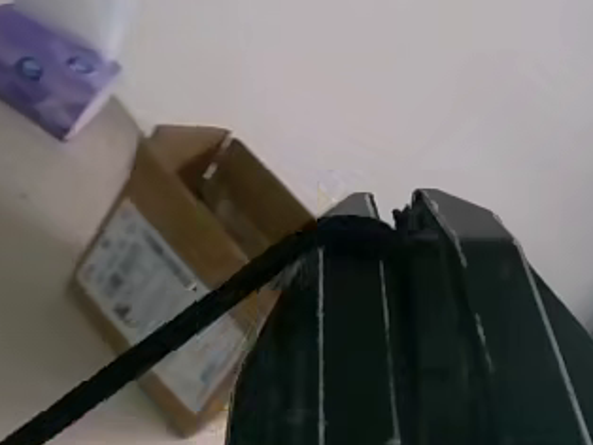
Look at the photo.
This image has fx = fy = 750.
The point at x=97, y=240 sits 18.2 in from the camera.
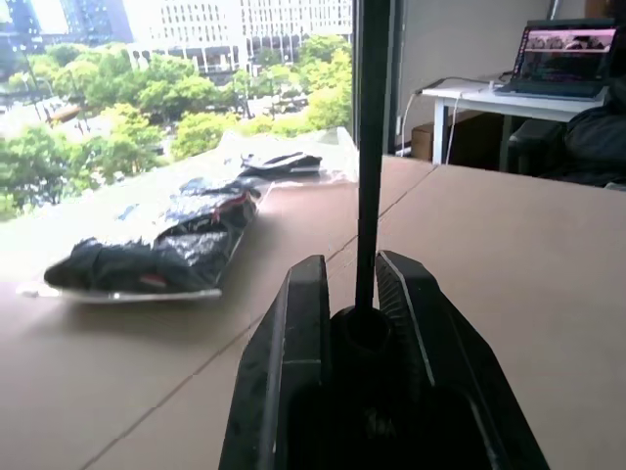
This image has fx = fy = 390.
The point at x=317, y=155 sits 22.8 in from the camera.
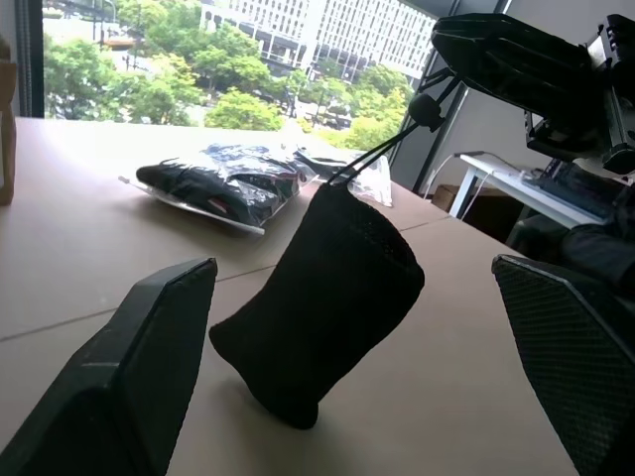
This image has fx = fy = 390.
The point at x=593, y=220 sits 41.9 in from the camera.
